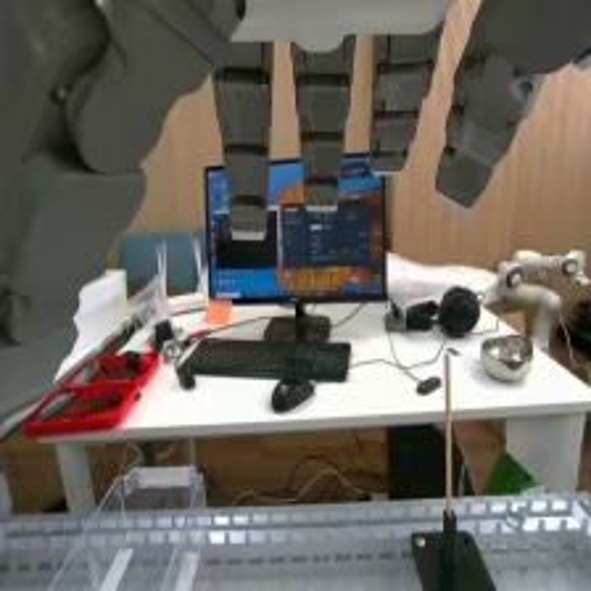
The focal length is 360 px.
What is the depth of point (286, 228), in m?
1.09
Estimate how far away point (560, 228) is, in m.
2.66
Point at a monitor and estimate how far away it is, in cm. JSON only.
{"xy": [304, 257], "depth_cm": 108.4}
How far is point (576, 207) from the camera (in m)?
2.64
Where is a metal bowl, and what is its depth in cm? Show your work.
Position in the image: (502, 357)
Opposite edges: (481, 358), (531, 358)
Apparent size = 531 − 481 = 50 px
Actual size ≈ 10.7 cm
Distance from the camera = focal length × actual size ÷ apparent size = 360 × 10.7 ÷ 50 = 77.0 cm
